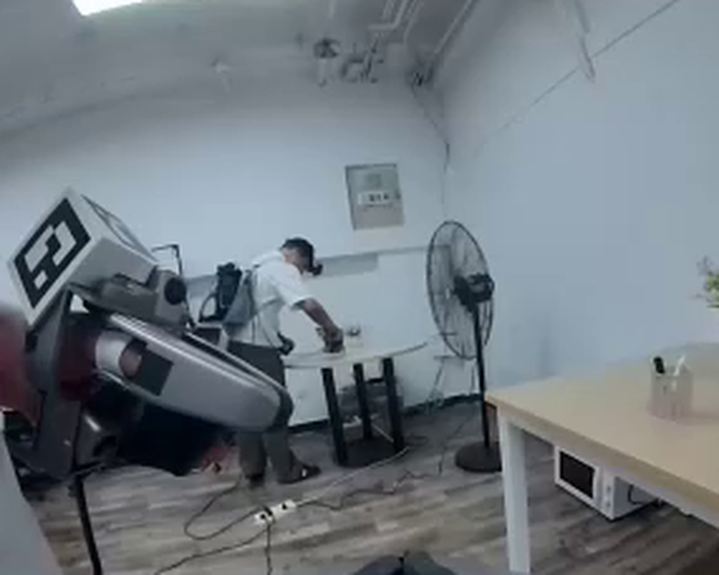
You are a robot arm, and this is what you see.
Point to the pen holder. (674,389)
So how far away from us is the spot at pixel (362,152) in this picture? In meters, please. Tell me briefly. The depth of the spot at pixel (362,152) is 3.39 m.
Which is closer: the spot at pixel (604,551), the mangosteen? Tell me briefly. I can't answer that: there isn't a mangosteen in the photo.
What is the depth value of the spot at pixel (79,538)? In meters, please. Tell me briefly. Along the camera's viewing axis, the spot at pixel (79,538) is 1.75 m out.
